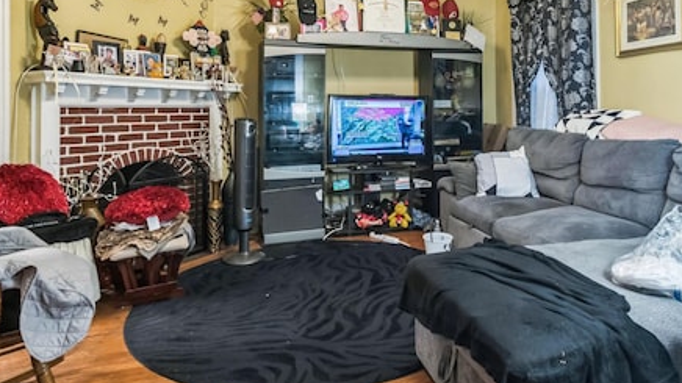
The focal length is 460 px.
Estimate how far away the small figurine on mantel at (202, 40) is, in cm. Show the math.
Endpoints: (181, 38), (222, 38)
Actual size ≈ 33.7 cm
Size in the image = 222 − 181 = 41 px
Distance = focal length × actual size / size in the image = 460 × 33.7 / 41 = 378.1 cm
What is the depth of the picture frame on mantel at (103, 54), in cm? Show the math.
Endpoints: (75, 33), (128, 46)
Actual size ≈ 37.7 cm
Size in the image = √((128 − 75)² + (46 − 33)²) = 55 px
Distance = focal length × actual size / size in the image = 460 × 37.7 / 55 = 315.3 cm
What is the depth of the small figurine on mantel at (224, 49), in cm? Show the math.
Endpoints: (223, 29), (224, 65)
Actual size ≈ 31.3 cm
Size in the image = √((224 − 223)² + (65 − 29)²) = 36 px
Distance = focal length × actual size / size in the image = 460 × 31.3 / 36 = 399.9 cm
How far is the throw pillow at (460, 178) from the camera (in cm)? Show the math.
Endpoints: (462, 161), (462, 197)
Actual size ≈ 29.1 cm
Size in the image = 197 − 161 = 36 px
Distance = focal length × actual size / size in the image = 460 × 29.1 / 36 = 371.8 cm
